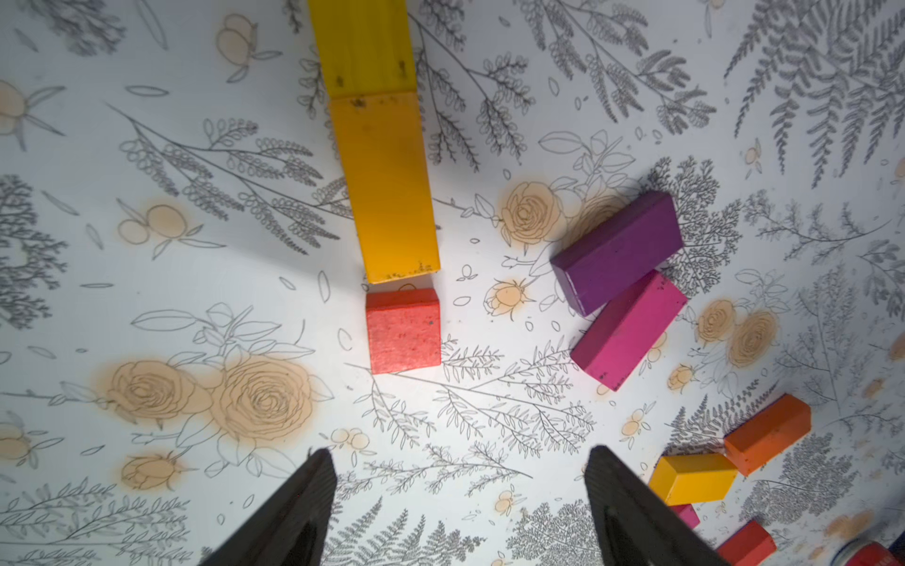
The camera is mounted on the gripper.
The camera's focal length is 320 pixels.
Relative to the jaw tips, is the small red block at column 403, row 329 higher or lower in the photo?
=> In the photo, the small red block at column 403, row 329 appears higher than the jaw tips.
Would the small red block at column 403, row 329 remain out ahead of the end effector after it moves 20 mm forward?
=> yes
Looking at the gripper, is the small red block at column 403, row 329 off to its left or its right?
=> Left, I think.
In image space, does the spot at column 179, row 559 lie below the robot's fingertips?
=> Yes.
